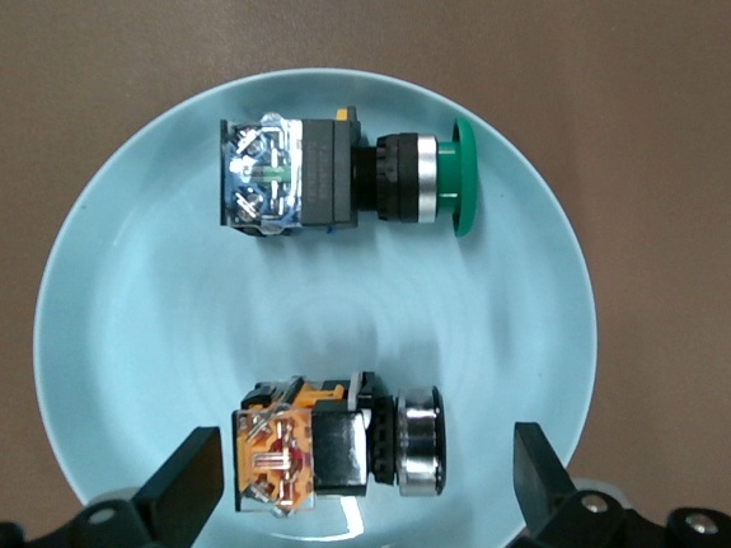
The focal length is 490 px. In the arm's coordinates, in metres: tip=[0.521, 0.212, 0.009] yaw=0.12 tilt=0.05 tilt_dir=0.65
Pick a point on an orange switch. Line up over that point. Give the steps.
Orange switch: at (327, 454)
Spot straight below the gripper: (370, 434)
Gap right in the picture: about -0.013 m
Gap up in the picture: about 0.000 m
Picture right, in the arm's axes = (cos(yaw), sin(yaw)) = (cos(0.12), sin(0.12)) = (0.993, 0.120)
Picture up, in the arm's axes = (-sin(yaw), cos(yaw)) = (-0.120, 0.993)
Move = gap right * picture right + gap up * picture up = -0.013 * (0.993, 0.120) + 0.000 * (-0.120, 0.993) = (-0.013, -0.002) m
New position = tip + move = (0.521, 0.212) + (-0.013, -0.002) = (0.508, 0.210) m
Length of the move = sqrt((-0.013)^2 + (-0.002)^2) = 0.013 m
Lined up before the move (within 0.02 m)? 0.013 < 0.02, so yes
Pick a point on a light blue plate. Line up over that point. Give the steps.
Light blue plate: at (145, 318)
Spot straight below the gripper: (370, 434)
Gap right in the picture: about -0.079 m
Gap up in the picture: about 0.039 m
Picture right, in the arm's axes = (cos(yaw), sin(yaw)) = (cos(0.12), sin(0.12)) = (0.993, 0.120)
Picture up, in the arm's axes = (-sin(yaw), cos(yaw)) = (-0.120, 0.993)
Move = gap right * picture right + gap up * picture up = -0.079 * (0.993, 0.120) + 0.039 * (-0.120, 0.993) = (-0.083, 0.029) m
New position = tip + move = (0.521, 0.212) + (-0.083, 0.029) = (0.438, 0.241) m
Length of the move = sqrt((-0.083)^2 + 0.029^2) = 0.088 m
Lined up before the move (within 0.02 m)? 0.088 >= 0.02, so no
